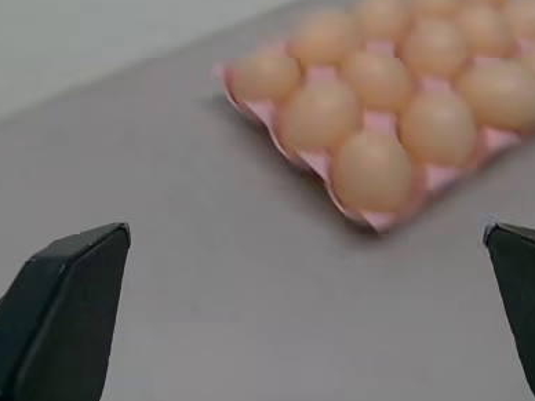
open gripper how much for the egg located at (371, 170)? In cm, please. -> Approximately 3.8 centimetres.
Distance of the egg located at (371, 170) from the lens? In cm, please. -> It's about 25.2 centimetres away.
